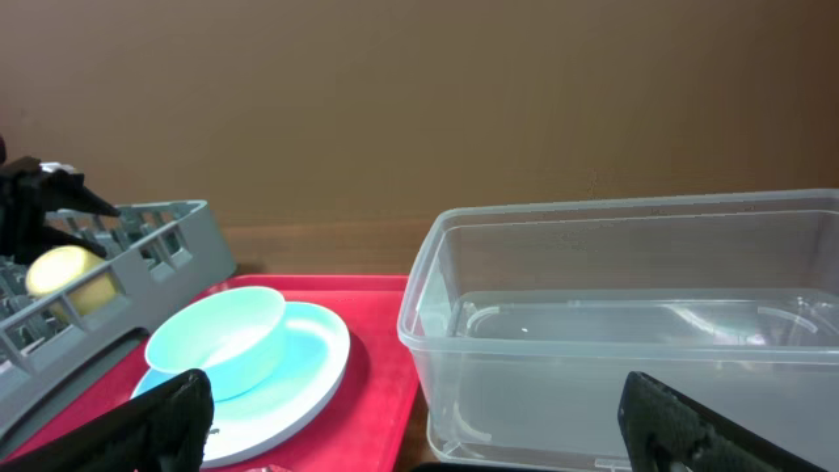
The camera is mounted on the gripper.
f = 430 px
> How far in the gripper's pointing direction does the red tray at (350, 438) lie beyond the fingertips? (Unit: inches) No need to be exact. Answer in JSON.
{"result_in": 6}
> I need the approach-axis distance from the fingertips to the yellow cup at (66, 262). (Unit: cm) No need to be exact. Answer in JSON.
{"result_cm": 28}
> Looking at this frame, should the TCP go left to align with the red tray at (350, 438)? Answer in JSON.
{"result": true}
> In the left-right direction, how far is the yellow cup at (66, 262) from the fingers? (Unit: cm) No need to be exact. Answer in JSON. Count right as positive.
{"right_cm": -33}
